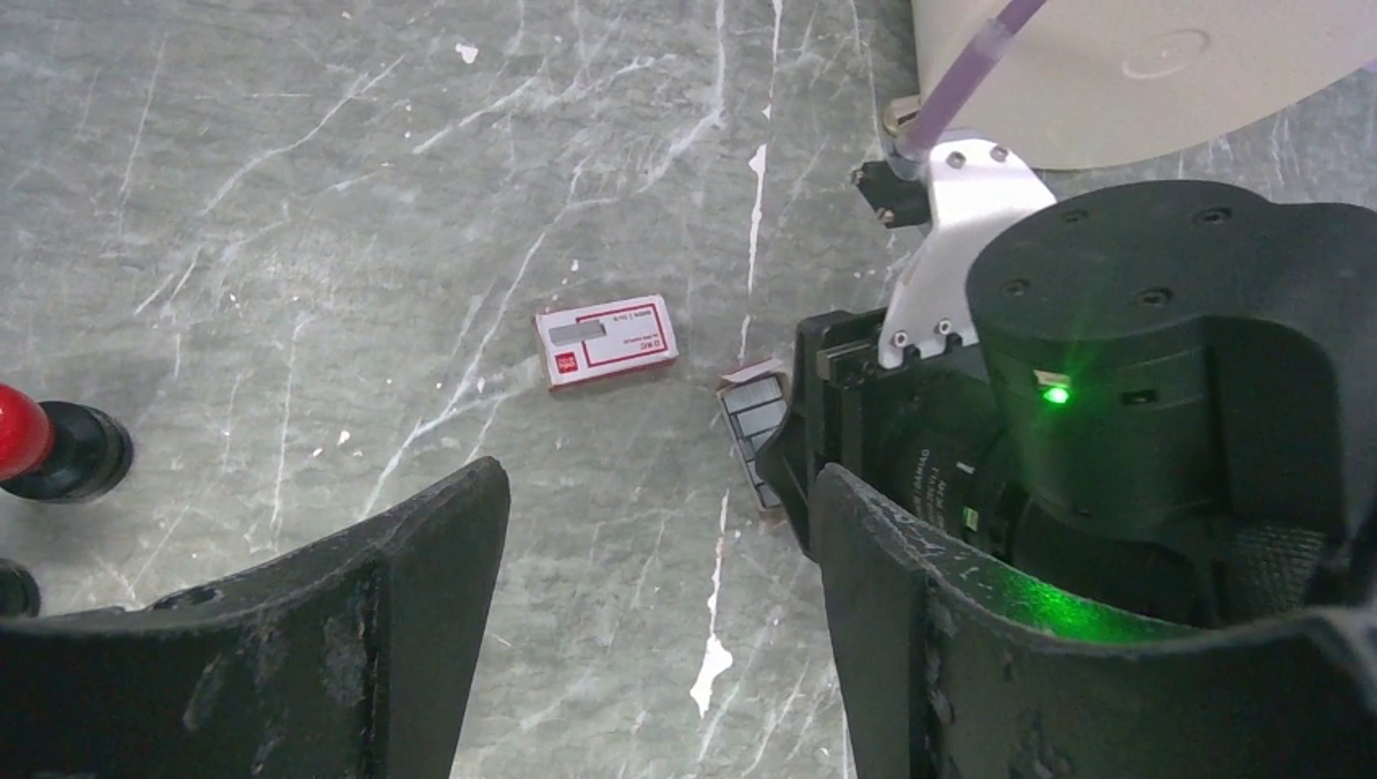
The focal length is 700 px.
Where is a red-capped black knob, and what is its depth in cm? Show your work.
Pixel: (64, 442)
Edges: (45, 500), (71, 404)
Size in pixels = √((71 − 45)² + (500 − 404)²) = 99 px
True size ≈ 3.9 cm
Depth = focal length × true size ÷ size in pixels = 700 × 3.9 ÷ 99 = 27.6 cm
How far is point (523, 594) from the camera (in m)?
0.338
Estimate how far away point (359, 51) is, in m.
0.372
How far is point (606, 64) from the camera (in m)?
0.413
